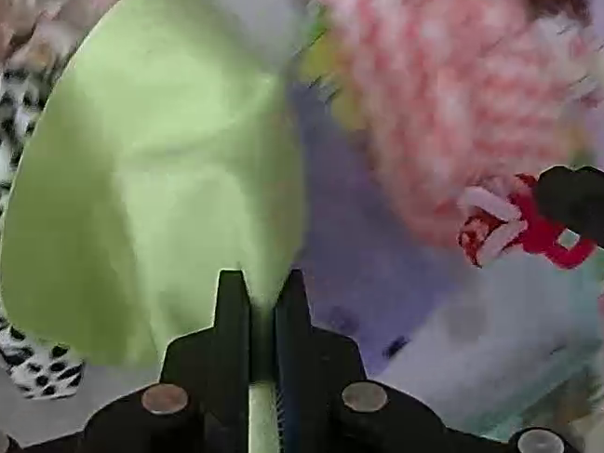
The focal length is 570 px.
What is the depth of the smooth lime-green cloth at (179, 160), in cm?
14.5
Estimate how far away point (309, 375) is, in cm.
8.6
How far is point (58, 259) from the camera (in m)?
0.133
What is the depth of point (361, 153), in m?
0.215
